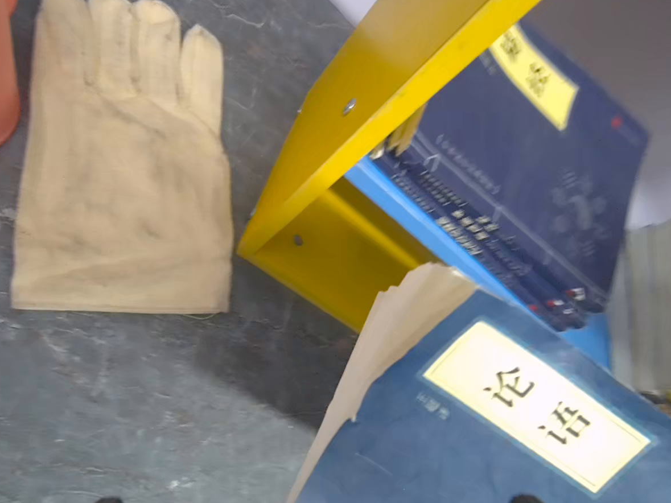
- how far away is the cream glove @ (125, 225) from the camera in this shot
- 26.7 centimetres
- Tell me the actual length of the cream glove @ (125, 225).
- 23.8 centimetres
